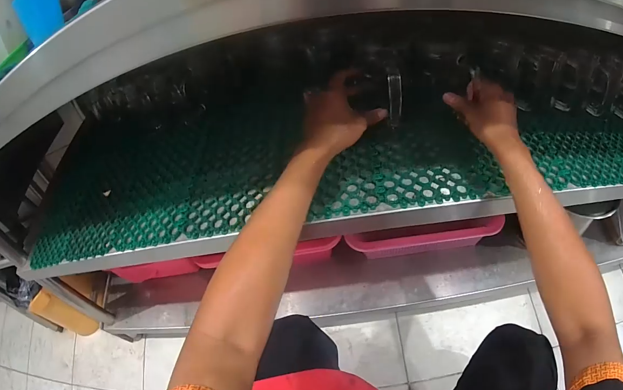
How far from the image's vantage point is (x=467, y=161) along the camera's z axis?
44.8 centimetres

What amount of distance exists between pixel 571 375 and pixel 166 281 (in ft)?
3.023

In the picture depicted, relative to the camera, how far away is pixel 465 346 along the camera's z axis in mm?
722

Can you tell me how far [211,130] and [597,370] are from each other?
675 mm

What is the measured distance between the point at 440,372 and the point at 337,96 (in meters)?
0.695

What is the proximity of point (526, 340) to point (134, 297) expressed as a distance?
0.978m

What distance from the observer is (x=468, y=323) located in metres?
0.764

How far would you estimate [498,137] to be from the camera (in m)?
0.357

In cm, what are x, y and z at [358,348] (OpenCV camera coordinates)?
(11.3, 39.9, 79.7)

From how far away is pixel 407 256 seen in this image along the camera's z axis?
0.747 m

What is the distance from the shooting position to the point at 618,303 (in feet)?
2.200

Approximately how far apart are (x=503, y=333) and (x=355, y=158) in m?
0.382

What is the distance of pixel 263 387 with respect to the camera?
46.2cm

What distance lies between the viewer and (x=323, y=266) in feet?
2.600

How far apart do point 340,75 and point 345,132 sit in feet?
0.357

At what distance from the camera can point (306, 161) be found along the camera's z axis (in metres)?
0.393

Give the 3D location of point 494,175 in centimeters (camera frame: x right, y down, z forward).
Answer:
(25.7, -3.3, 42.0)

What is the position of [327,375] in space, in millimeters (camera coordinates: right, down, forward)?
(16, 299, 497)
